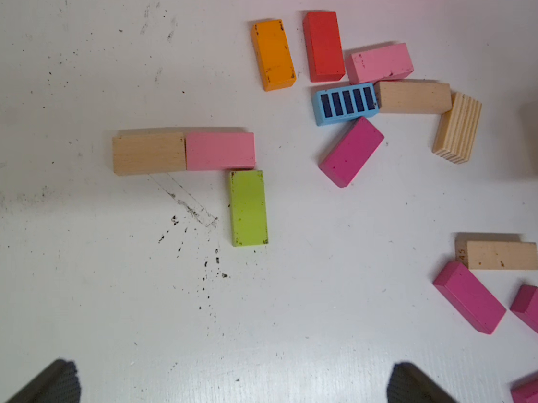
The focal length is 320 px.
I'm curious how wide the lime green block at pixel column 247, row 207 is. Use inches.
1.2 in
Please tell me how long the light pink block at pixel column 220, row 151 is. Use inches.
2.3 in
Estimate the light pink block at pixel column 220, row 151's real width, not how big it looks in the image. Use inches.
1.2 in
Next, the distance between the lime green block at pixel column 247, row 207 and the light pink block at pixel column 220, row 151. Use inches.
2.0 in
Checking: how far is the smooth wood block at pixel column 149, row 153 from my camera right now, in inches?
10.5 in
